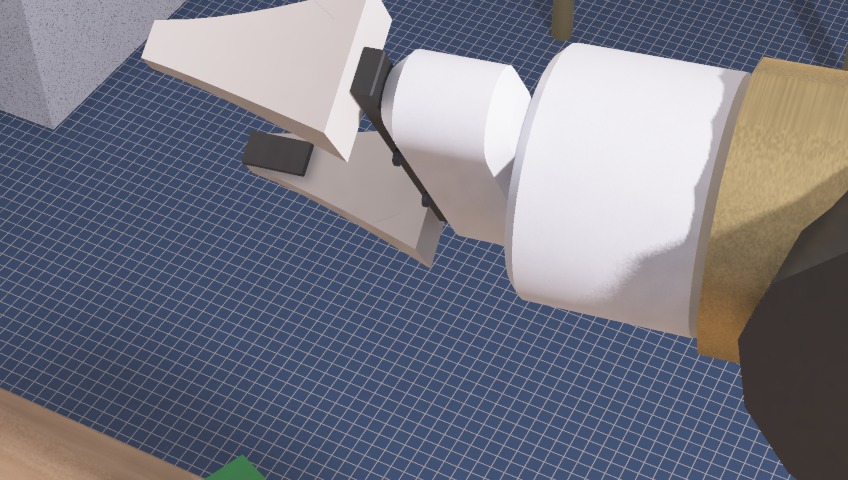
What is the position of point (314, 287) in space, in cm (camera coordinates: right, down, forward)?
(-12.4, 5.4, 174.1)

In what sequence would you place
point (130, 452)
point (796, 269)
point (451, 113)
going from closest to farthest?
1. point (796, 269)
2. point (451, 113)
3. point (130, 452)

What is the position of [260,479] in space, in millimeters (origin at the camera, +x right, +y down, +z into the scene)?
(-72, 106, 680)

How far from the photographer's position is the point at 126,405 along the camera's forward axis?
162.7cm

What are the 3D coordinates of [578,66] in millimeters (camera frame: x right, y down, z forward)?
(39, -44, 387)

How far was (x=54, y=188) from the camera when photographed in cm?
186.1

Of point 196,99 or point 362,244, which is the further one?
point 196,99

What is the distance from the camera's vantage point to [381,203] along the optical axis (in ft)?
1.507

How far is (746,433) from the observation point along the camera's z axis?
1590 mm

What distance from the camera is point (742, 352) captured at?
362 millimetres

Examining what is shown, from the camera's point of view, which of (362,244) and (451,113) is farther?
(362,244)

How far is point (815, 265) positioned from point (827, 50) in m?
1.767

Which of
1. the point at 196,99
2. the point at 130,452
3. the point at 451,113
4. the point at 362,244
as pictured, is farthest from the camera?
the point at 196,99

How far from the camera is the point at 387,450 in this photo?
158.1 centimetres

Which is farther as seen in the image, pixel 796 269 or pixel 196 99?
pixel 196 99

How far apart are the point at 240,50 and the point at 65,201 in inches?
59.35

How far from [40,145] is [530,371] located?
0.698 meters

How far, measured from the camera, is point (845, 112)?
36.2 centimetres

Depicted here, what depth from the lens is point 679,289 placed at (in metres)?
0.373

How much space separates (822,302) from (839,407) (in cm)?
3.3

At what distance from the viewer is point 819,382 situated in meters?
0.356

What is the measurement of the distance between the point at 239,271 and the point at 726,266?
4.686 ft

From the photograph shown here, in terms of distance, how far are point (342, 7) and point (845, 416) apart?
0.154 meters
